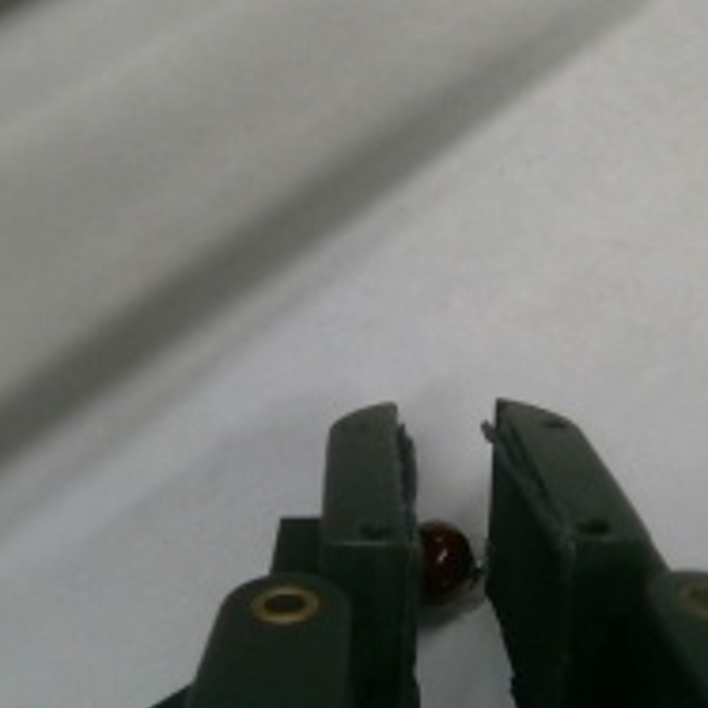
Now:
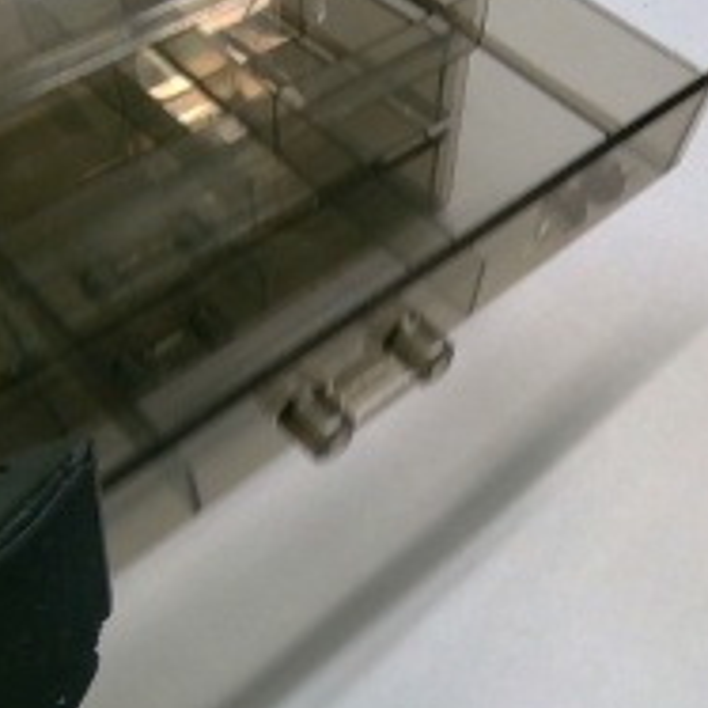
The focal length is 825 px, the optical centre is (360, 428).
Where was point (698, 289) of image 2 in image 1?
out of view
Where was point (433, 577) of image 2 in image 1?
[231, 319]
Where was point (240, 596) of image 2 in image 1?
out of view
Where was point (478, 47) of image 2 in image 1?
out of view
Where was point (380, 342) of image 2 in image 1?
out of view
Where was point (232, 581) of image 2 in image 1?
out of view
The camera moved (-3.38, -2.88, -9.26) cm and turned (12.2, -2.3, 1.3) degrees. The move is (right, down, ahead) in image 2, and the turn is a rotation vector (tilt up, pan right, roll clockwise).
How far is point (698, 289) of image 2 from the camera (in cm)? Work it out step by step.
Same point in image 1: out of view, so can't triangulate
Estimated depth: about 27.9 cm
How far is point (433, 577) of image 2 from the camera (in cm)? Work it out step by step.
Same point in image 1: (231, 319)
Lens distortion: small
Without the rotation = (231, 319) rotated by (-12.2, 2.3, -1.3) degrees = (265, 498)
Shift in x = 265 - 433 = -168 px
Pixels from centre = 265 - 360 = -95 px
Depth = (focal length * move right - pixels from centre * move ahead) / shift = (825 * (-3.38) - (-95) * (-9.26)) / (-168) = (-2788.5 - 879.7) / (-168) = -3668.2 / (-168) = 21.8 cm
